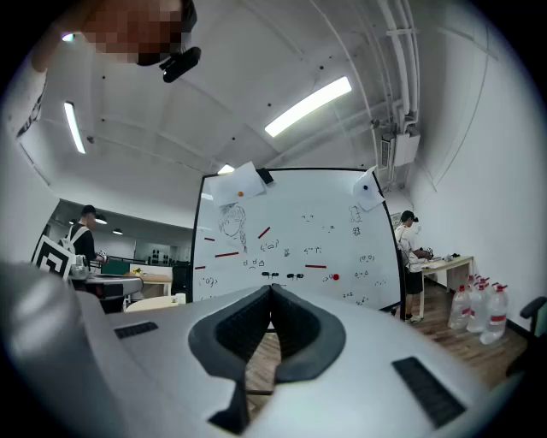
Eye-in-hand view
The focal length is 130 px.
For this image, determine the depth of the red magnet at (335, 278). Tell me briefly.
The range from the camera to the red magnet at (335, 278) is 0.57 meters.
